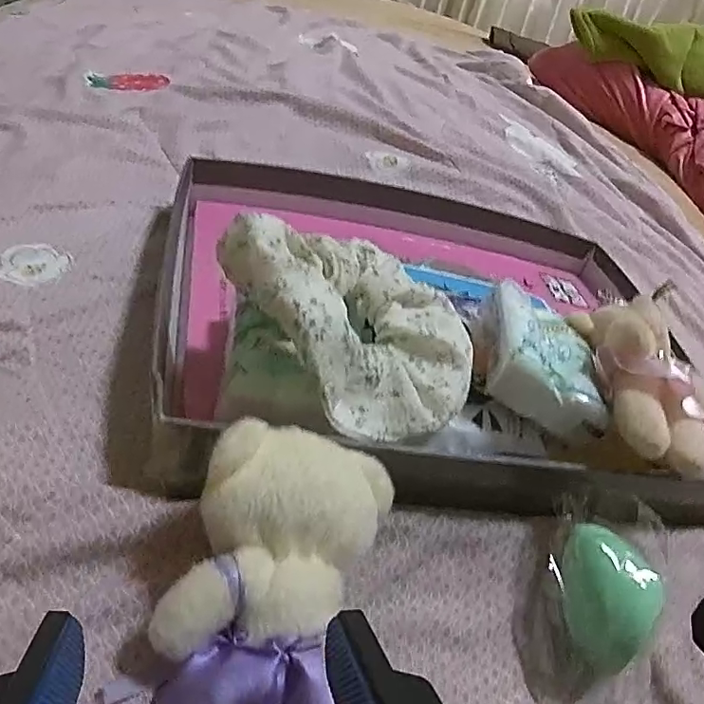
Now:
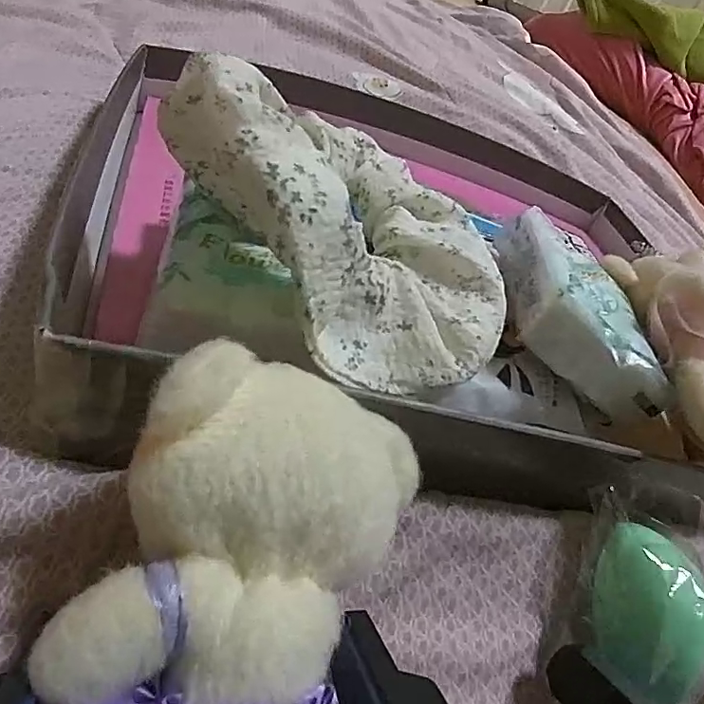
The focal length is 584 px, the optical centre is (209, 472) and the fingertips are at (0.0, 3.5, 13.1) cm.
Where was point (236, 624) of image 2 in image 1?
[272, 587]
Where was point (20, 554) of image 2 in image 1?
[144, 554]
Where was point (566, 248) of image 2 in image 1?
[536, 308]
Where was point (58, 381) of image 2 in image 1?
[167, 449]
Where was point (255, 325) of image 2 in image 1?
[294, 403]
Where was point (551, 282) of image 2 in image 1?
[508, 346]
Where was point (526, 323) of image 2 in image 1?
[491, 378]
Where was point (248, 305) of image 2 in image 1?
[289, 389]
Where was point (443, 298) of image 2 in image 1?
[423, 370]
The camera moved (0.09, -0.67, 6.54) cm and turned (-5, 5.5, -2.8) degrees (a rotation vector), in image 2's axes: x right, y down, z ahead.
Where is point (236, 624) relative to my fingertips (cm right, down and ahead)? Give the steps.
Same point in image 1: (272, 587)
Lens distortion: small
With the camera's turn undone = (272, 587) rotated by (5, -5.5, 2.8) degrees = (211, 536)
Parallax in y = 536 - 624 = -88 px
Pixels from centre = 536 - 472 = 64 px
Depth = (focal length * move down - pixels from centre * move ahead) / parallax = (584 * (-0.67) - 64 * 6.54) / (-88) = (-391.28 - 418.56) / (-88) = -809.84 / (-88) = 9.2 cm
Right of the camera = (x - centre x) * depth / focal length = (236 - 209) * 9.2 / 584 = 0.4 cm
Down from the camera = (y - centre y) * depth / focal length = (624 - 472) * 9.2 / 584 = 2.4 cm
From the fingertips = (right, down, depth) - fingertips = (0.4, 2.4, 9.2) - (0.0, 3.5, 13.1) = (0.4, -1.1, -3.9) cm
Between the fingers? no
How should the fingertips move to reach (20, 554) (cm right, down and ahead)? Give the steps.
Same point in image 1: (144, 554)
Lens distortion: too large to triangulate
Depth ~ 11.5 cm
Right of the camera ~ -3.9 cm
Down from the camera ~ 1.7 cm
From the fingertips = (right, down, depth) - fingertips = (-3.9, 1.7, 11.5) - (0.0, 3.5, 13.1) = (-3.9, -1.8, -1.6) cm
Between the fingers? no
